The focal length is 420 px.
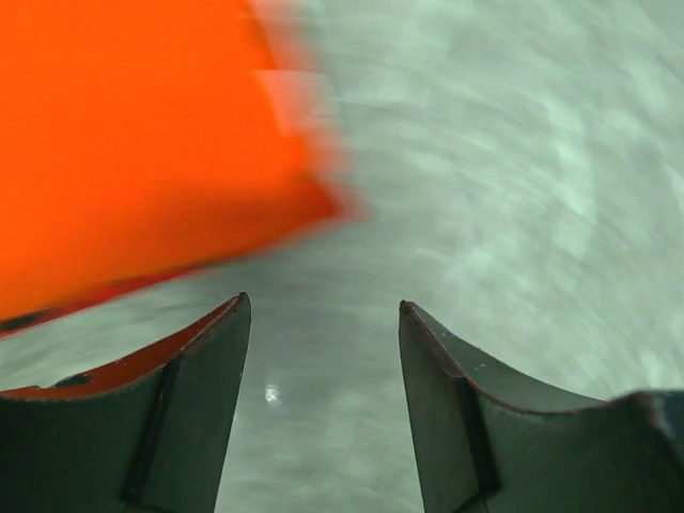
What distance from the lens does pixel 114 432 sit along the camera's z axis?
61 millimetres

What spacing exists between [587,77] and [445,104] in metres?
0.140

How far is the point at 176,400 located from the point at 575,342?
1.178 feet

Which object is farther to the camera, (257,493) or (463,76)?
(463,76)

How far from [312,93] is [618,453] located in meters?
0.285

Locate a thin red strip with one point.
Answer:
(64, 307)

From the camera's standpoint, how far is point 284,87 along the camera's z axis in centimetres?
26.7

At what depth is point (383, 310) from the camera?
30.4cm

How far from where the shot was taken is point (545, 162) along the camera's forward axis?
0.341 metres

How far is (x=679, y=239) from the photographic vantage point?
0.384m

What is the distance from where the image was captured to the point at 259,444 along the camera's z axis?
0.282 m

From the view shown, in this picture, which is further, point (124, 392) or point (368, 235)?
point (368, 235)

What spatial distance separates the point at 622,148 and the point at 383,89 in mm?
227

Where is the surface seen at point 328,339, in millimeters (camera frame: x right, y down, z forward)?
(-8, 56, 293)

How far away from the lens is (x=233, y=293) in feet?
0.902

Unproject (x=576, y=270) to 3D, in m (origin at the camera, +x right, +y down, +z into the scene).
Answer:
(0.200, 0.010, 0.352)

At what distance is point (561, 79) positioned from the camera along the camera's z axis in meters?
0.344

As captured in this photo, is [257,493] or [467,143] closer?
[257,493]

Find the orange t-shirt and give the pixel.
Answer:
[139,128]
